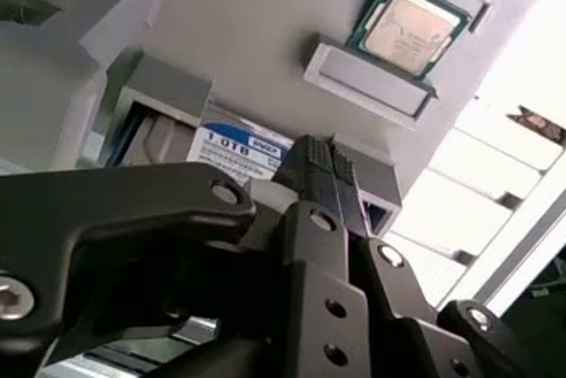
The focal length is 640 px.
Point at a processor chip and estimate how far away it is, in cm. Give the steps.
Pixel: (407, 33)
Endpoints: (370, 11), (447, 48)
Size in the image = sqrt((447 - 370)^2 + (48 - 11)^2) = 85 px
Actual size ≈ 3.6 cm
Distance = focal length * actual size / size in the image = 640 * 3.6 / 85 = 27.1 cm
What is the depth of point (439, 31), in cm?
26.0
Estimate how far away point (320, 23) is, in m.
0.271
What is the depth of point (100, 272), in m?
0.096
